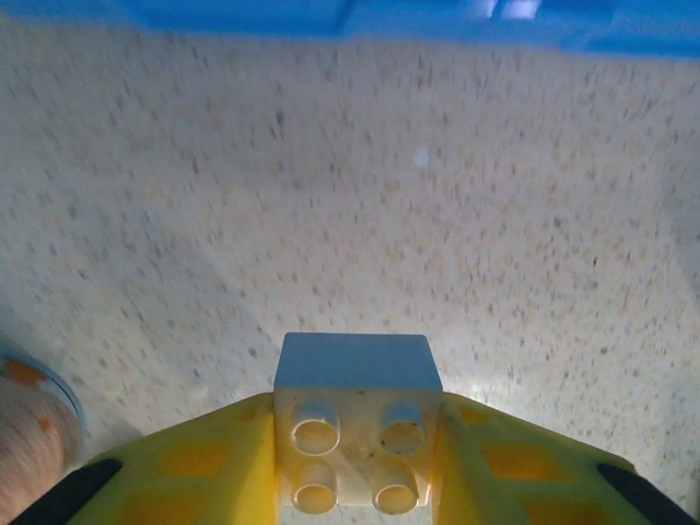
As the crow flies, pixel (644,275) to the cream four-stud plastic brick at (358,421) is 0.195 m.
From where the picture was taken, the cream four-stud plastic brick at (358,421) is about 0.086 m away.
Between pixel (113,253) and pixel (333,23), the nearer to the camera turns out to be pixel (333,23).
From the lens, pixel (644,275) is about 0.212 m away.
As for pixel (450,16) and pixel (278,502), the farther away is pixel (450,16).
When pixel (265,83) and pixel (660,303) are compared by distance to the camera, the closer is pixel (265,83).
